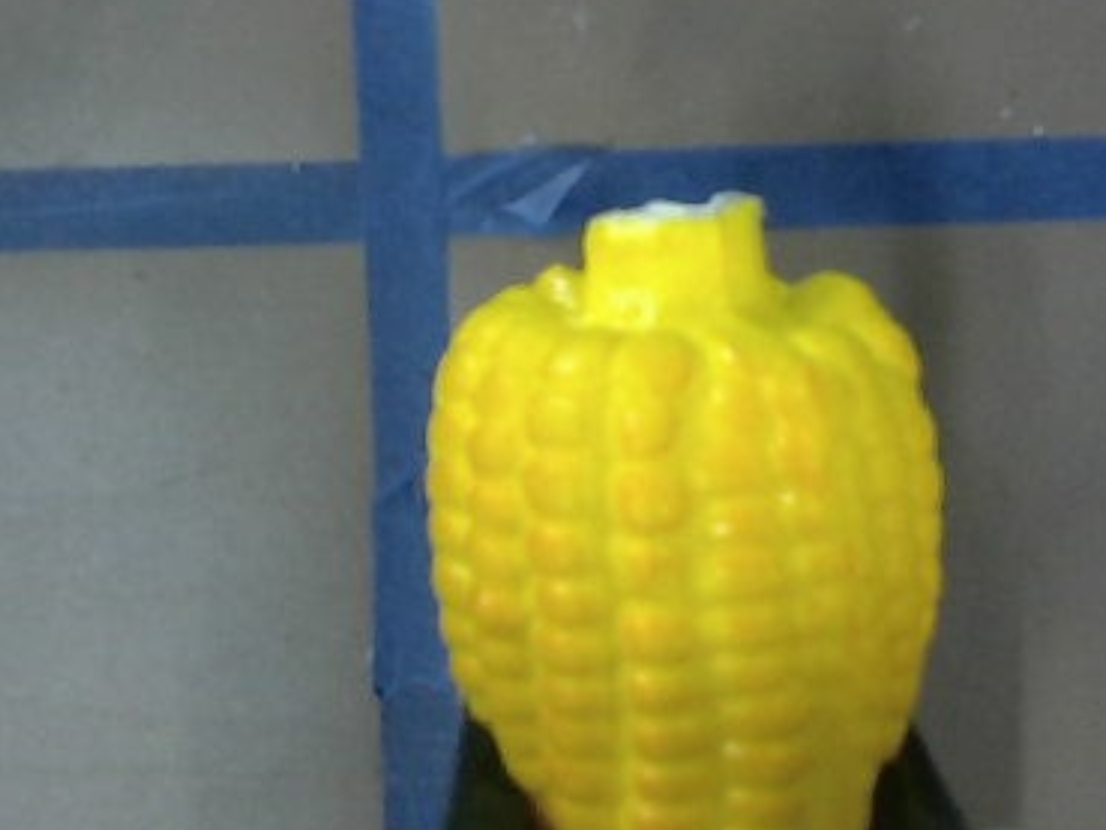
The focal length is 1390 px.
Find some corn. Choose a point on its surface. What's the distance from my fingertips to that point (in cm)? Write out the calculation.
Where the fingertips would meet: at (682, 775), depth ≈ 16.0 cm
Corn: at (681, 486), depth ≈ 11.6 cm
Ahead = object depth - fingertip depth = 11.6 - 16.0 = -4.4 cm
Right of the fingertips ≈ -0.3 cm
Down from the fingertips ≈ -4.0 cm
Straight-line distance = √(ahead² + right² + down²) = √((-4.4)² + (-0.3)² + (-4.0)²) = 6.0 cm
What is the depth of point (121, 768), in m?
0.18
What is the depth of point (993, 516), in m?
0.17
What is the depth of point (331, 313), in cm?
17.0
